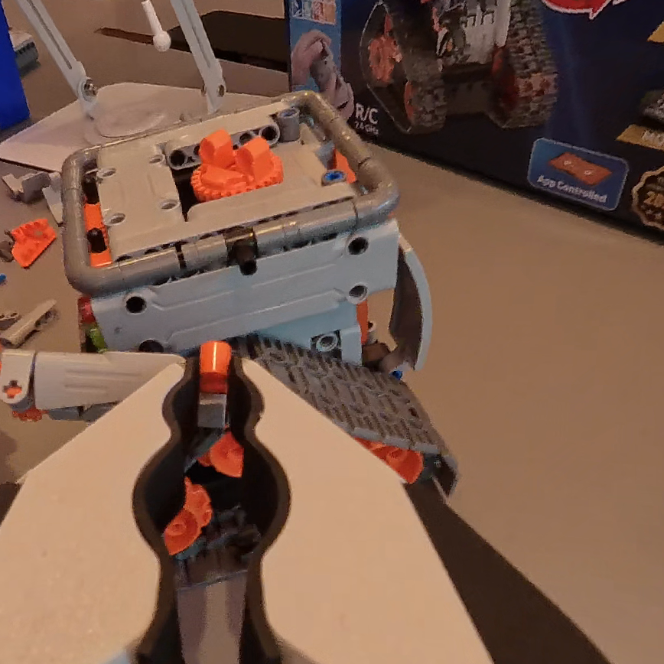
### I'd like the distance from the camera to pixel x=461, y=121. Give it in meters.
About 0.416 m.

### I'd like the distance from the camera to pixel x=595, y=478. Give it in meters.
About 0.244 m.

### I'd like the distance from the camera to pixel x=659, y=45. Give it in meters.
About 0.325 m.

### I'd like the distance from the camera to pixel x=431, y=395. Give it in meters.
About 0.279 m.

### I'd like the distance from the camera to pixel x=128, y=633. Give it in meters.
About 0.063 m.

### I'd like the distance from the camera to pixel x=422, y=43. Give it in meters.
About 0.414 m.

